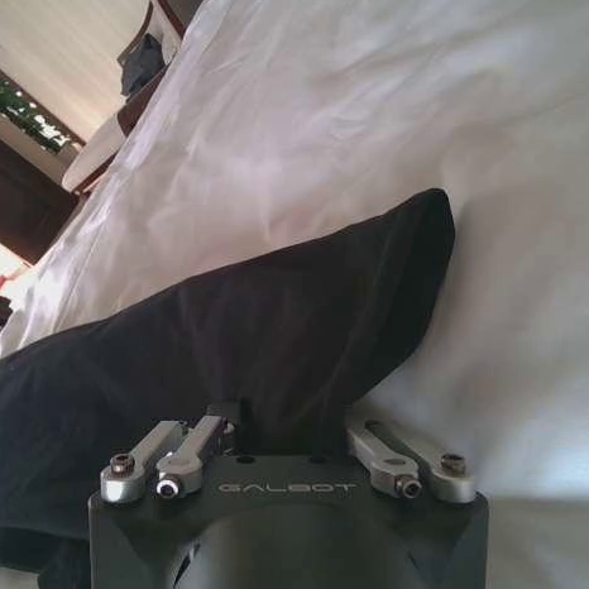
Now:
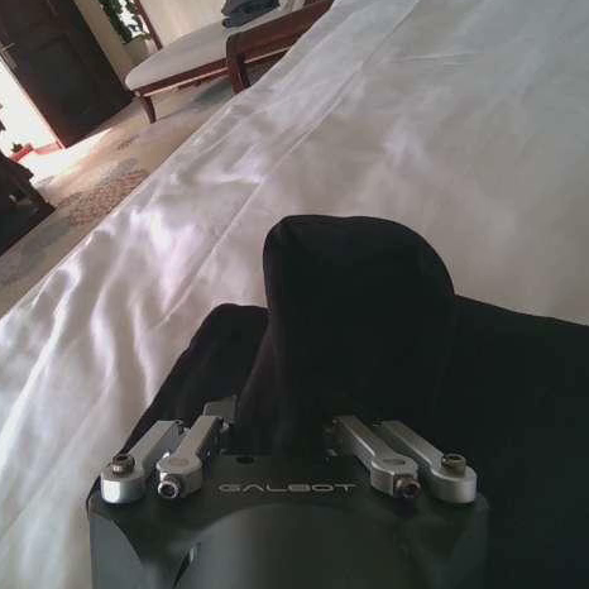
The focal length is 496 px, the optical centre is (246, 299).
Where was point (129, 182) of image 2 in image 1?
hidden
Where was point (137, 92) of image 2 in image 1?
[76, 191]
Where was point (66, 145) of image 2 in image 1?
[33, 263]
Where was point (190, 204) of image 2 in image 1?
[69, 257]
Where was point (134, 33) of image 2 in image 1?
[61, 142]
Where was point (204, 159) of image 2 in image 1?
[83, 219]
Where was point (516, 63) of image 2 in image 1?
[268, 46]
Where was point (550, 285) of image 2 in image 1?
[272, 198]
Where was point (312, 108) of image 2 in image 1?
[149, 143]
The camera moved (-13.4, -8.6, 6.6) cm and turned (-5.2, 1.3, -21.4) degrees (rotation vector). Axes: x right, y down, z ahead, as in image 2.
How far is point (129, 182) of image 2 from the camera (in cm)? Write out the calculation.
Match in image 1: hidden, so can't triangulate
Estimated depth ≈ 292.6 cm
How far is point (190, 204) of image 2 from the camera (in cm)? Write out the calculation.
Match in image 1: (69, 257)
Lens distortion: small
Corrected for the turn = (69, 257) rotated by (5.2, -1.3, 21.4) degrees = (90, 146)
Disparity in x = 90 − 190 = -100 px
Pixels from centre = 90 − 246 = -156 px
Depth = (focal length × move right − pixels from centre × move ahead) ÷ disparity = (496 × (-13.4) − (-156) × 6.6) ÷ (-100) = (-6646.4 − (-1029.6)) ÷ (-100) = -5616.8 ÷ (-100) = 56.2 cm
